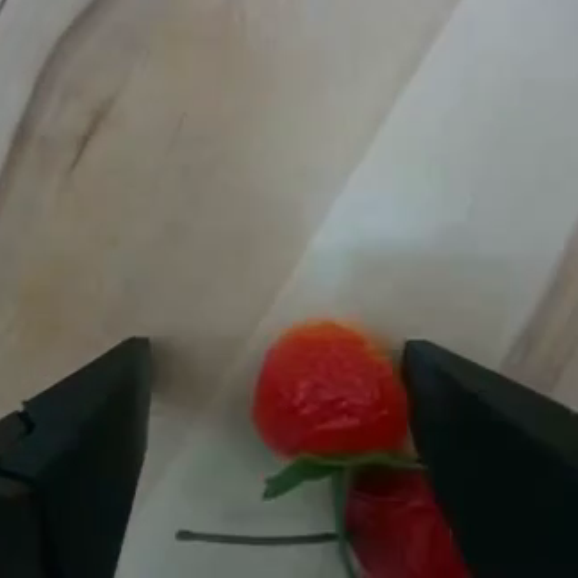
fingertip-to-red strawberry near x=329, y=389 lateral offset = Right by 0.007 m.
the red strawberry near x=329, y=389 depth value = 0.094 m.
